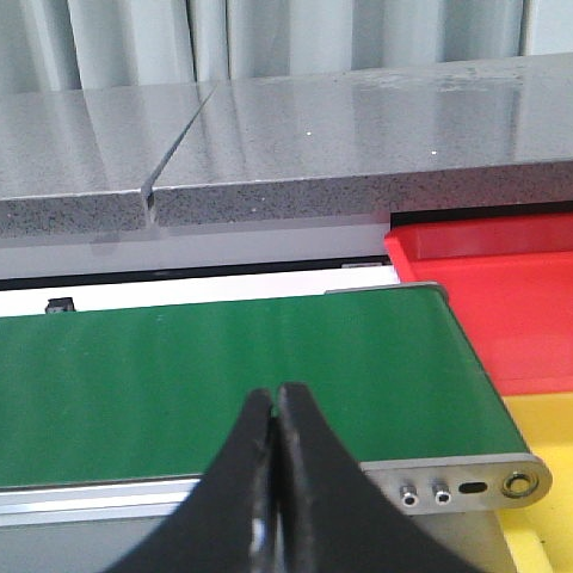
Should the jaws be shifted right to match up with the red tray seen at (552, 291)? Yes or no?
Yes
Please estimate how far the red tray lies ahead of the gripper tips along its pointing axis. Give it in mm.
About 361 millimeters, forward only.
